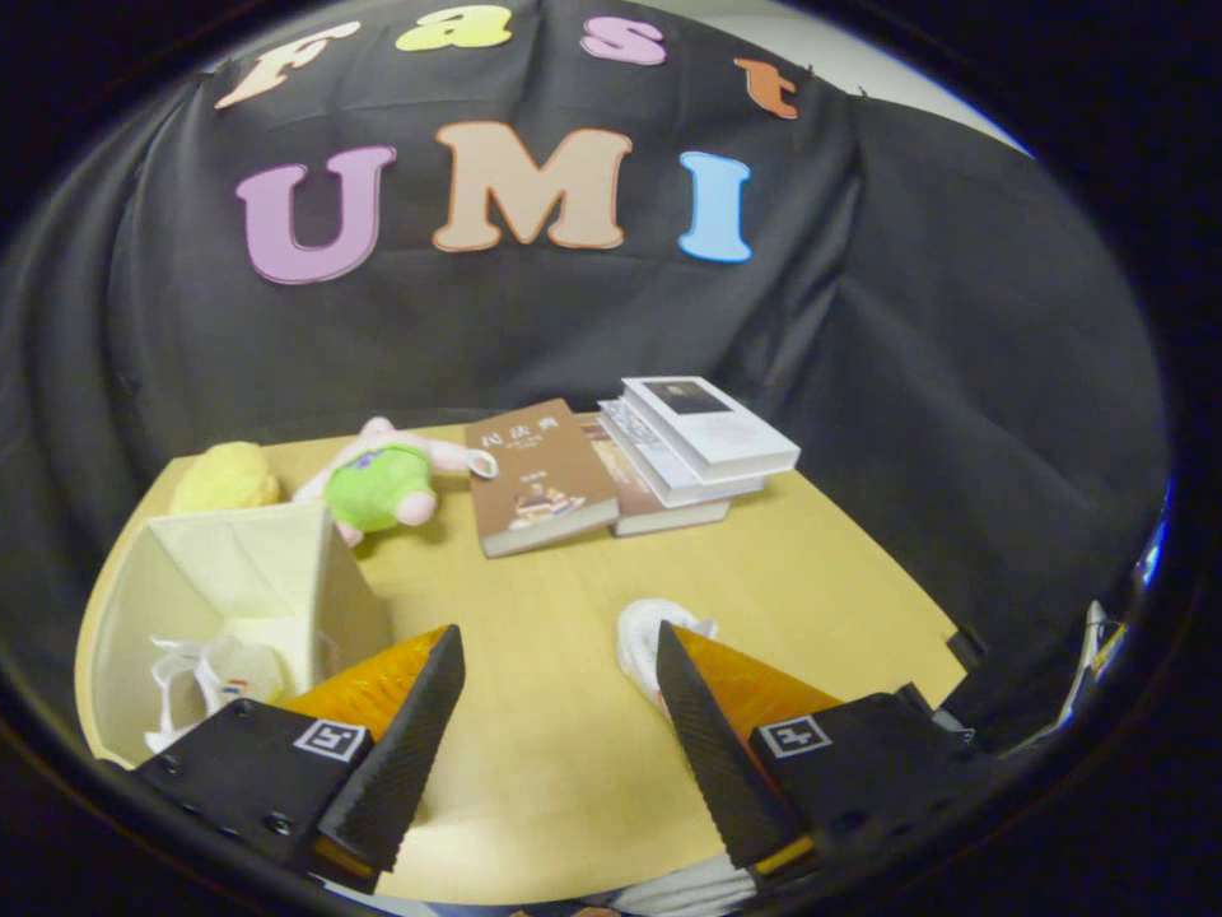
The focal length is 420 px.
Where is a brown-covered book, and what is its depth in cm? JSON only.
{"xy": [545, 501], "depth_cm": 47.8}
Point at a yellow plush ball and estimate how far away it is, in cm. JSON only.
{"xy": [229, 482], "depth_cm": 40.6}
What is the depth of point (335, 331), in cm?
68.2
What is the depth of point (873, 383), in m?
0.806
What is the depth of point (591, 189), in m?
0.607
